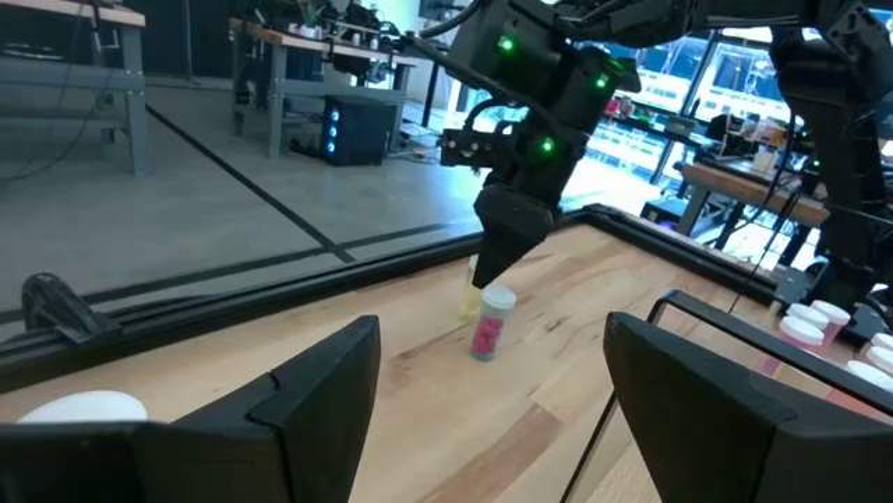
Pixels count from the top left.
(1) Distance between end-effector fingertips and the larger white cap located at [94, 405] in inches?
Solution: 7.4 in
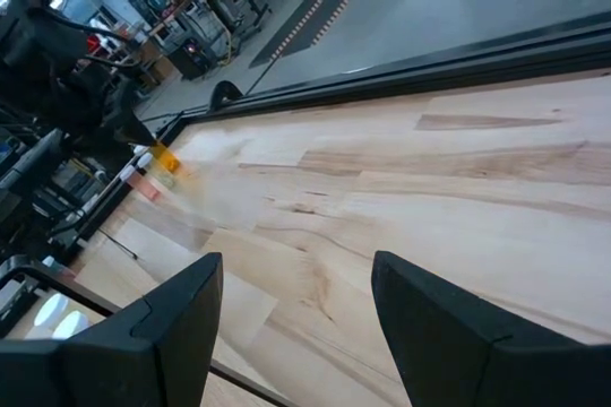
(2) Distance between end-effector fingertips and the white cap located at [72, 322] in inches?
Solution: 9.0 in
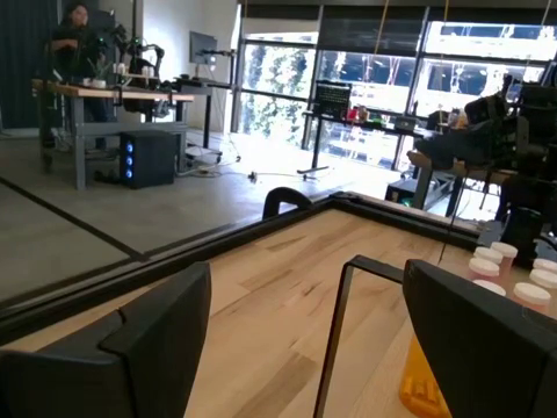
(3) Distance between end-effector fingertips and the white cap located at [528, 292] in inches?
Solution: 12.1 in
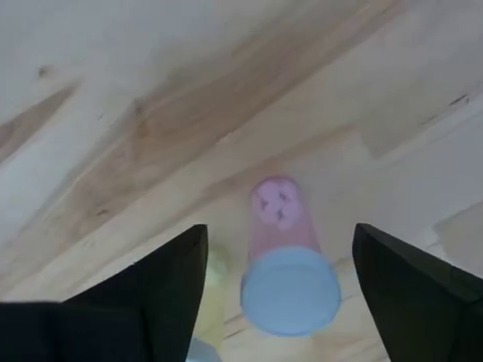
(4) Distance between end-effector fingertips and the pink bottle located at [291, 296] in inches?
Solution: 1.1 in
